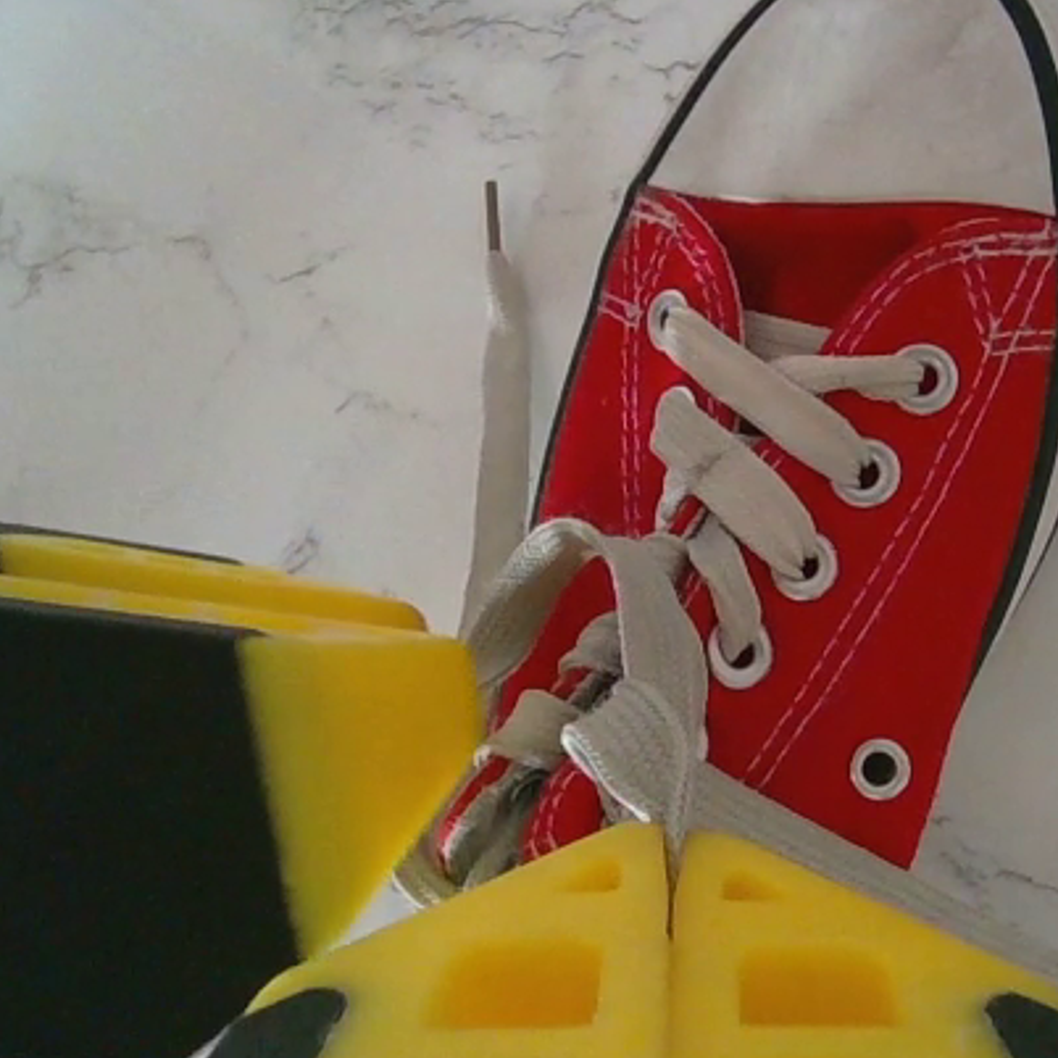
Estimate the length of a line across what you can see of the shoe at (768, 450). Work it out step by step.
Real size: about 8.2 cm
Opposite edges: (570, 379), (1043, 549)
Size in pixels = sqrt((1043 - 570)^2 + (549 - 379)^2) = 503 px
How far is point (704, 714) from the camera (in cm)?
13.5
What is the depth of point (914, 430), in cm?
14.6
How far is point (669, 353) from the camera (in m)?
0.16
